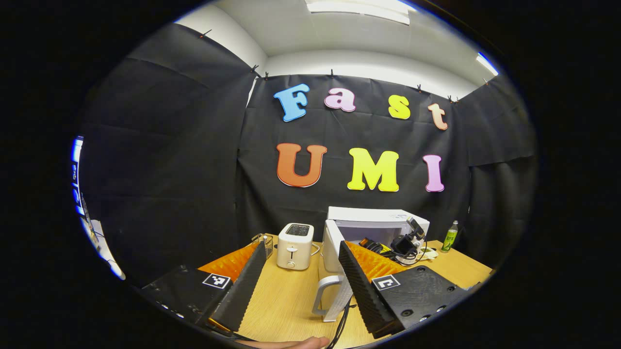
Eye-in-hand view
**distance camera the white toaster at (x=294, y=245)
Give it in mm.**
456 mm or so.

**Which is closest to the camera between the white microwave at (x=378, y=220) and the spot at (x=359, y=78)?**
The white microwave at (x=378, y=220) is closest.

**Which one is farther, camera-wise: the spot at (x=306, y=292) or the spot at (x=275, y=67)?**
The spot at (x=275, y=67) sits farther back.

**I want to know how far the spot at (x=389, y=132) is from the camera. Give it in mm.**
That's 895 mm.

